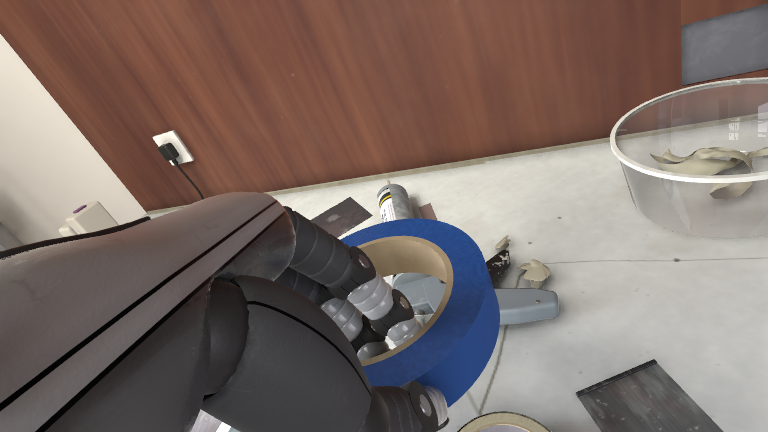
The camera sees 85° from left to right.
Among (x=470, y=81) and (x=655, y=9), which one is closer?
(x=655, y=9)

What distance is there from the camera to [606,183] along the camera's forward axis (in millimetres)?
581

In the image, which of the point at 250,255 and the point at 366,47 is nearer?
the point at 250,255

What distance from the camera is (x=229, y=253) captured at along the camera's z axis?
9.2 centimetres

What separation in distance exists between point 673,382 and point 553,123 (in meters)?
0.444

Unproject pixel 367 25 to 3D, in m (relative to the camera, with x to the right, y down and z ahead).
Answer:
(-0.027, -0.312, 0.689)

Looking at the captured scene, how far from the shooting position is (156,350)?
0.201 feet

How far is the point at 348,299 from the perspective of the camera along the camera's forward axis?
0.167 meters

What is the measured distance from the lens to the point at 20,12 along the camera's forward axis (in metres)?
0.949

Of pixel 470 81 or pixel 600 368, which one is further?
pixel 470 81

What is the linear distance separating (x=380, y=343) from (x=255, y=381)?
0.341ft

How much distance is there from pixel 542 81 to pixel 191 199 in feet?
3.108

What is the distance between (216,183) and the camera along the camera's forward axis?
108.1 centimetres

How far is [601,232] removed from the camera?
1.673 ft

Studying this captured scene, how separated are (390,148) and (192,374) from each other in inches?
30.45

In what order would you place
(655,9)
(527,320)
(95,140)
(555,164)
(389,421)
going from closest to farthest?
(389,421) → (527,320) → (655,9) → (555,164) → (95,140)

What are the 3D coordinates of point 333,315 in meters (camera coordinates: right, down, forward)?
(-0.021, 0.041, 0.175)

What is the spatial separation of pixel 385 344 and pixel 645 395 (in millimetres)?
284

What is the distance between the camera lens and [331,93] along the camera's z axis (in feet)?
2.602

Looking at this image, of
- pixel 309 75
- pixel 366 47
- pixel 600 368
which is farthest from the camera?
pixel 309 75

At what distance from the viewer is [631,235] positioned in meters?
0.488

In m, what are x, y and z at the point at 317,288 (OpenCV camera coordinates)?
(-0.027, 0.029, 0.170)

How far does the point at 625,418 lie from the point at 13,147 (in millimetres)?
1781
